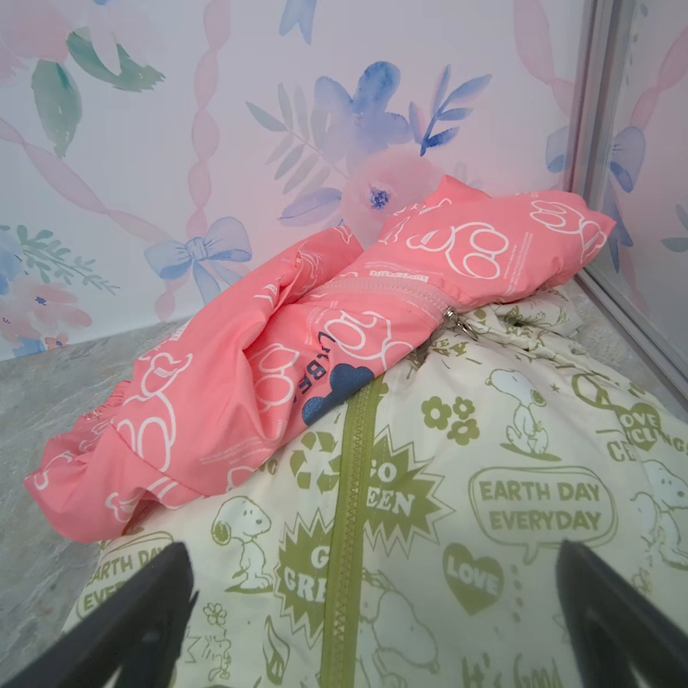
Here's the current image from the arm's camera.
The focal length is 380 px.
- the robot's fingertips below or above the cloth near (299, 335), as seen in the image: Below.
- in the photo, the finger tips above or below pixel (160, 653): Above.
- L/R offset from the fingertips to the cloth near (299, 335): Left 43mm.
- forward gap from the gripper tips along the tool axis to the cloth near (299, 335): 143mm.
